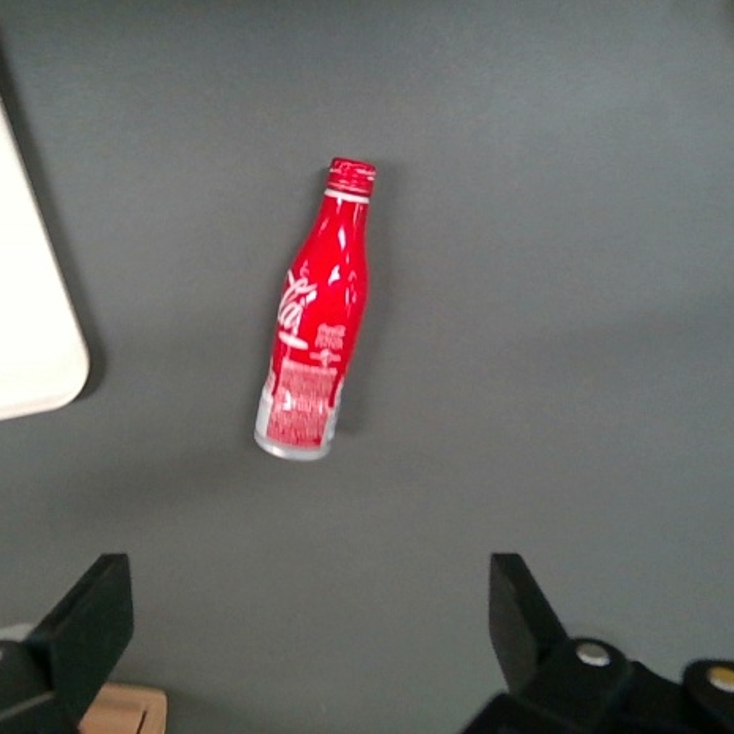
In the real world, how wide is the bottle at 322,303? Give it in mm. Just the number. 49
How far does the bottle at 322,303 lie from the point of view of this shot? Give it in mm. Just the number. 361
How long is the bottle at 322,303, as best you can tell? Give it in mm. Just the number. 187
